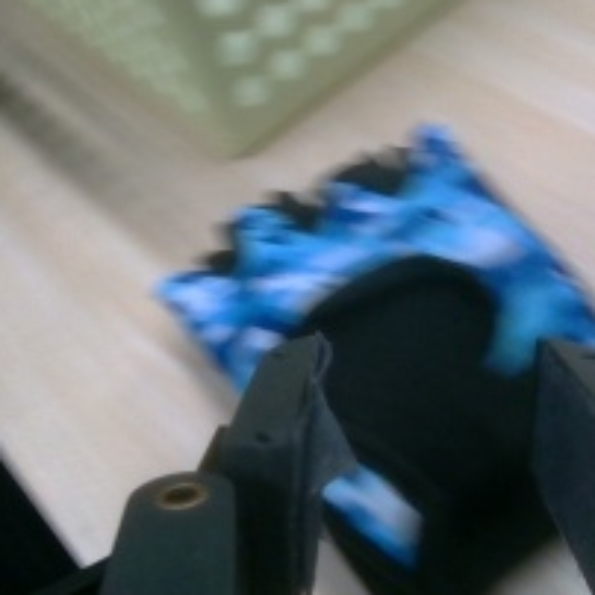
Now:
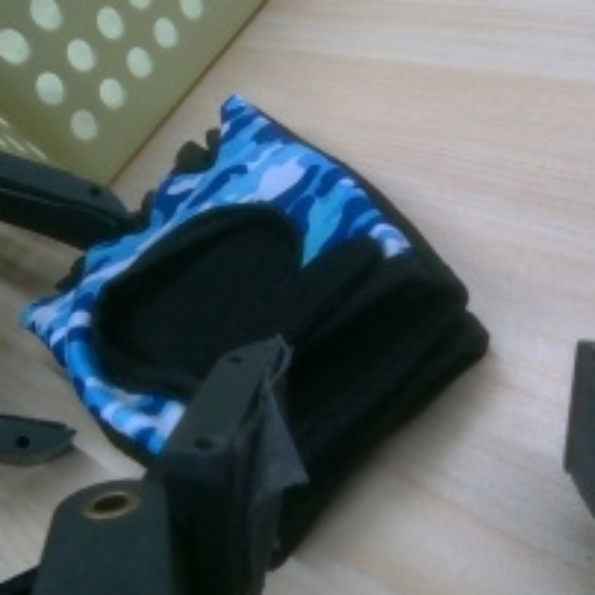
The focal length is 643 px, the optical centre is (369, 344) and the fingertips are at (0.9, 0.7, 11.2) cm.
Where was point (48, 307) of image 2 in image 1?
[195, 289]
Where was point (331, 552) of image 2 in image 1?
out of view
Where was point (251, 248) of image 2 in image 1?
[443, 307]
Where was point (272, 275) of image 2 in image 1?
[466, 347]
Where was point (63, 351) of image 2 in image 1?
[228, 355]
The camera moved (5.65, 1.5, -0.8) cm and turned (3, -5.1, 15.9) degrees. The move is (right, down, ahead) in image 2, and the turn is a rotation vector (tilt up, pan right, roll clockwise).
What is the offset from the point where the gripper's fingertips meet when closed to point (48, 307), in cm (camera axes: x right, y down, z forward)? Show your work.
Same point in image 1: (195, 289)
Lens distortion: small
Without the rotation = (195, 289) rotated by (-3, 5.1, -15.9) degrees = (251, 364)
Parallax in x = 251 − 48 = 203 px
Pixels from centre = 251 − 369 = -118 px
Depth = (focal length × move right − pixels from centre × move ahead) ÷ parallax = (643 × 5.65 − (-118) × (-0.8)) ÷ 203 = (3632.95 − 94.4) ÷ 203 = 3538.55 ÷ 203 = 17.4 cm
Right of the camera = (x − centre x) × depth ÷ focal length = (48 − 369) × 17.4 ÷ 643 = -8.7 cm
Down from the camera = (y − centre y) × depth ÷ focal length = (307 − 344) × 17.4 ÷ 643 = -1.0 cm
From the fingertips = (right, down, depth) − fingertips = (-8.7, -1.0, 17.4) − (0.9, 0.7, 11.2) = (-9.6, -1.7, 6.2) cm
If I closed now, would that point be between the fingertips? no
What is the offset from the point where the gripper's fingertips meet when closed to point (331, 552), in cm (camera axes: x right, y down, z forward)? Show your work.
Same point in image 1: out of view, so can't triangulate
Depth ≈ 13.7 cm
Right of the camera = (x − centre x) × depth ÷ focal length = (331 − 369) × 13.7 ÷ 643 = -0.8 cm
Down from the camera = (y − centre y) × depth ÷ focal length = (552 − 344) × 13.7 ÷ 643 = 4.4 cm
From the fingertips = (right, down, depth) − fingertips = (-0.8, 4.4, 13.7) − (0.9, 0.7, 11.2) = (-1.7, 3.7, 2.5) cm
If I closed now, would that point be between the fingertips? no
